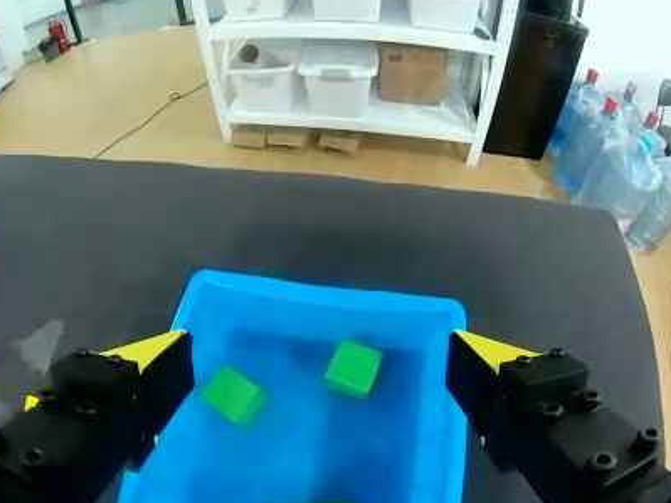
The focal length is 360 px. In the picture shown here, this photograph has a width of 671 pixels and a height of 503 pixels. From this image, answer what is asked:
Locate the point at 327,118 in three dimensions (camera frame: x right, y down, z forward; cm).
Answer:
(-3.4, -54.0, 138.0)

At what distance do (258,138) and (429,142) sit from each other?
769 millimetres

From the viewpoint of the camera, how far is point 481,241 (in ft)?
1.034

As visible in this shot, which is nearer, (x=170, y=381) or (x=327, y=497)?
(x=170, y=381)

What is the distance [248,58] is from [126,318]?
1236 mm

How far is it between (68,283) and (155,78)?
2305mm

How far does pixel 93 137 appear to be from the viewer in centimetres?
166.9

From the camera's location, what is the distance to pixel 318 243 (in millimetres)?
319

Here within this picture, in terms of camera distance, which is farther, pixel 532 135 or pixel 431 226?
pixel 532 135

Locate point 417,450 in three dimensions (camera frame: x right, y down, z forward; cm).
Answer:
(5.4, 13.5, 20.8)

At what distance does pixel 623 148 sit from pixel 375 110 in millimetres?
1016

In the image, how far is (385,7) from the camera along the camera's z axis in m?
1.097

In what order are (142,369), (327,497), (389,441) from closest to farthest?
(142,369), (327,497), (389,441)

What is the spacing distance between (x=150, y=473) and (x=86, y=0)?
4186 millimetres

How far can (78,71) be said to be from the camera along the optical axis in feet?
7.495

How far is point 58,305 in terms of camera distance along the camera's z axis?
0.275m

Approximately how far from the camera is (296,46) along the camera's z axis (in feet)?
4.057

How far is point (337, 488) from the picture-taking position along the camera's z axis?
19.9cm

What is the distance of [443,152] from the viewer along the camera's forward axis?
4.784 feet

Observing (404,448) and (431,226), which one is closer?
(404,448)

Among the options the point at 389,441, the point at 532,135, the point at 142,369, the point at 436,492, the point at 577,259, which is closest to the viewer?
the point at 142,369

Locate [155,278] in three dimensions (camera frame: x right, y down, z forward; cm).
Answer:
(-16.4, 2.8, 29.7)

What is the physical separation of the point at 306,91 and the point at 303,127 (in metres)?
0.163
